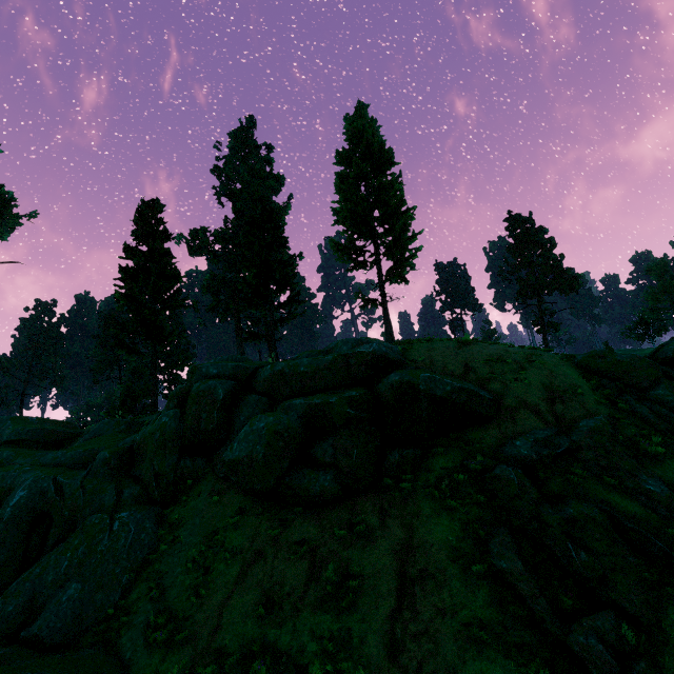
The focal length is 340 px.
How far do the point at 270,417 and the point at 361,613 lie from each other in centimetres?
529

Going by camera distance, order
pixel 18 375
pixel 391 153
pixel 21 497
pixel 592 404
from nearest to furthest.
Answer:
pixel 592 404 < pixel 21 497 < pixel 391 153 < pixel 18 375

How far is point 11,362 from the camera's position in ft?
194

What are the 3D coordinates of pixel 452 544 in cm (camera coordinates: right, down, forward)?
(250, 450, 730)

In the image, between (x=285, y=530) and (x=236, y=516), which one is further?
(x=236, y=516)

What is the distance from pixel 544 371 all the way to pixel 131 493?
605 inches

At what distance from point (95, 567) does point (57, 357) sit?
6992 centimetres

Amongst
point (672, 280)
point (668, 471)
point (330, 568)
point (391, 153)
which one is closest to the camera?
point (330, 568)

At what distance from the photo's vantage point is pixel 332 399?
9.66 m

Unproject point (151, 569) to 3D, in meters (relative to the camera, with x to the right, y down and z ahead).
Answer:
(-5.58, 6.97, 10.11)

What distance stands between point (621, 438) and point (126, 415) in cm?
3610

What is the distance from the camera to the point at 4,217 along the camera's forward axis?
4097cm

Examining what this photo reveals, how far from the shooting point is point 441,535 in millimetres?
7488

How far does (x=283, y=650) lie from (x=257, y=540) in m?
2.62

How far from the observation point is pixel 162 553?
10.3 m

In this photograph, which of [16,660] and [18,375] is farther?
[18,375]

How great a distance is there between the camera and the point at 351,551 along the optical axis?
7.82 metres

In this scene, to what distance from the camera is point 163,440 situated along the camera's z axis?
41.2 feet

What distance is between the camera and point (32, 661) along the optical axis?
7.58 meters

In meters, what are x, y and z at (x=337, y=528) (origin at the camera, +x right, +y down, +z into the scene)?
(0.01, 4.70, 8.28)

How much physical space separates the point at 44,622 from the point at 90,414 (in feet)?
225

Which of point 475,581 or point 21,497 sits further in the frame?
point 21,497

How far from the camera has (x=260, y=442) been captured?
31.3 feet
